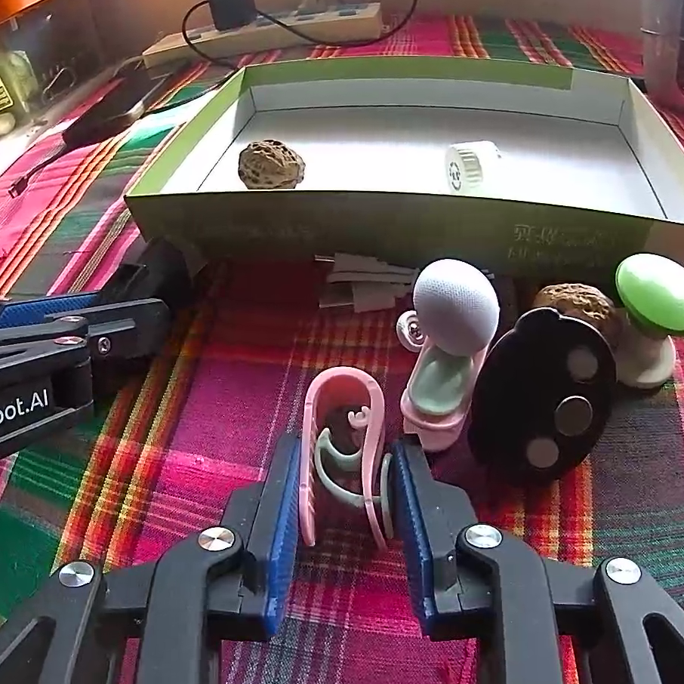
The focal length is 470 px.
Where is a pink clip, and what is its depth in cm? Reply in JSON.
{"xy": [339, 386], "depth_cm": 12.7}
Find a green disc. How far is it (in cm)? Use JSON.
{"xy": [662, 294], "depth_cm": 11.5}
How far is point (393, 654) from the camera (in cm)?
9.4
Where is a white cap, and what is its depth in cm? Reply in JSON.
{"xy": [457, 308], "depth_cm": 11.2}
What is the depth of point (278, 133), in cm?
25.7
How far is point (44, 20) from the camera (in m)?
0.376
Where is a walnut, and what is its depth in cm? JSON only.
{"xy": [268, 165], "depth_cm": 19.2}
